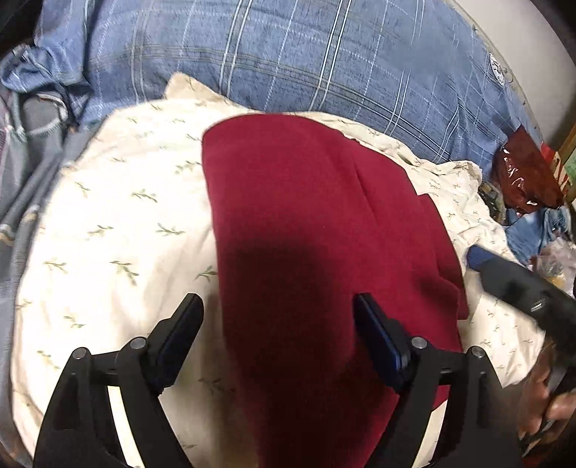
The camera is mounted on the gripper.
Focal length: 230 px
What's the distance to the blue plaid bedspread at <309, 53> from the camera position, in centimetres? 28.2
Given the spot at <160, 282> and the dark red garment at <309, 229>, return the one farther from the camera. dark red garment at <309, 229>
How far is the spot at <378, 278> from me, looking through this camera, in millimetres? 125
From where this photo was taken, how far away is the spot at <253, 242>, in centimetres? 11.1
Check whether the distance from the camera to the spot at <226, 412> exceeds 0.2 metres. No.
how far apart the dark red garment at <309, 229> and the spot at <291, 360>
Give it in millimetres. 65
